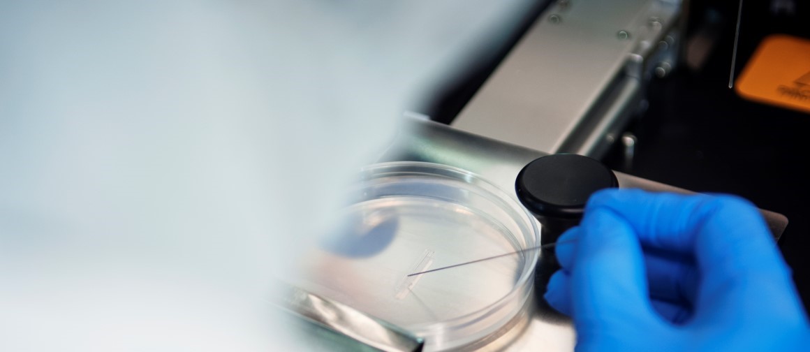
does the thin glass needle at (494, 257) sit closer to the lens than the surface at (321, 28) does
A: No
B: Yes
B
Find the depth of the petri dish rim.
A: 19.5 inches
B: 40.4 inches
A
Find the distance between the black round lid at (561, 184) and the camera.
A: 32.9 inches
B: 18.2 inches
B
